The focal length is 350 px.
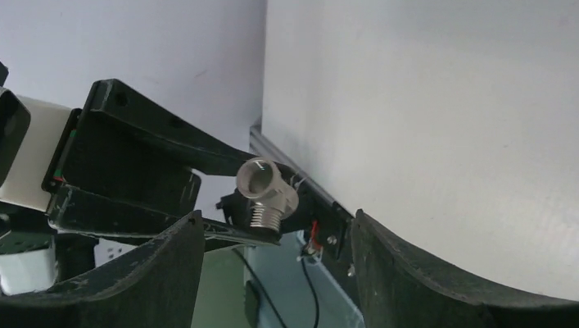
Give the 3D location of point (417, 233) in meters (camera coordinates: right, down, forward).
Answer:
(0.137, 0.075, 0.380)

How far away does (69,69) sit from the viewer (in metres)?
0.629

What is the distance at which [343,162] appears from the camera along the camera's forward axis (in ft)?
1.627

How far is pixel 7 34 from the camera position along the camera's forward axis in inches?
22.52

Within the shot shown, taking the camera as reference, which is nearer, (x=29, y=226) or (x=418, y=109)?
(x=29, y=226)

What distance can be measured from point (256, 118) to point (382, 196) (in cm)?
46.7

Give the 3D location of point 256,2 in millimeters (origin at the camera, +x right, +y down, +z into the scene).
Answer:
(-66, -326, 720)

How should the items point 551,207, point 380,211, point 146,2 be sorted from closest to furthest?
point 551,207, point 380,211, point 146,2

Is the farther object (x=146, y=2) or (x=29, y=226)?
(x=146, y=2)

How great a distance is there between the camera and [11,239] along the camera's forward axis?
262 millimetres

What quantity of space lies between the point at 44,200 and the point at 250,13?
2.076 feet

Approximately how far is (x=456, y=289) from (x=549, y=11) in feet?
0.854

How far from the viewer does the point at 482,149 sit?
301 mm

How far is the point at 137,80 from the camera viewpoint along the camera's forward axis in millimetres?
687

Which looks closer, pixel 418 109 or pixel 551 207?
pixel 551 207

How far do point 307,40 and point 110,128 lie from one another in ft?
1.340

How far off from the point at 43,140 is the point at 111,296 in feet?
0.521

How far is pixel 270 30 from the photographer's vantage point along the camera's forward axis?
0.674 meters

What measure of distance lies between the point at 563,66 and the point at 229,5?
603 millimetres

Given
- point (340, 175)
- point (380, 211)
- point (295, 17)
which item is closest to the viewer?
point (380, 211)

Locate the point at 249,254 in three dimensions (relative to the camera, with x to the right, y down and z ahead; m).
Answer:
(-0.111, 0.249, 0.962)

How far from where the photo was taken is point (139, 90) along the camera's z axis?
0.695 meters

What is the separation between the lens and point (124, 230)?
185 millimetres
